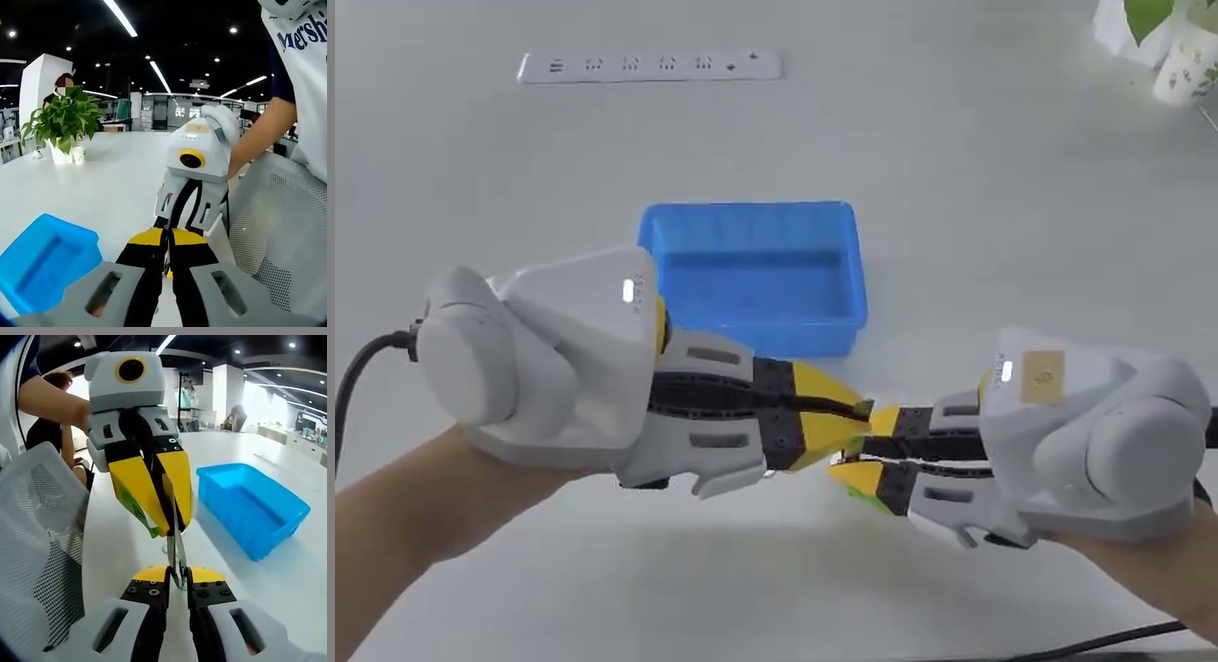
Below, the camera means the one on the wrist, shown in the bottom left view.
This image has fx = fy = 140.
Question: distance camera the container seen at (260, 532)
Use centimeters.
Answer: That's 12.1 cm.

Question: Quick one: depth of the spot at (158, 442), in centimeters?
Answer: I'd estimate 9.8 cm.

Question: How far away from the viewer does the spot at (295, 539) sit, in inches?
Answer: The camera is 5.7 in from the spot at (295, 539).

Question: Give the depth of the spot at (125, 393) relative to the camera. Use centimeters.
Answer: About 10.7 cm from the camera.

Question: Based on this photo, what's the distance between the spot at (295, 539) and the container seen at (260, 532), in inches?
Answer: Straight line: 4.3 in.

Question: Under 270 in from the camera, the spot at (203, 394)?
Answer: yes

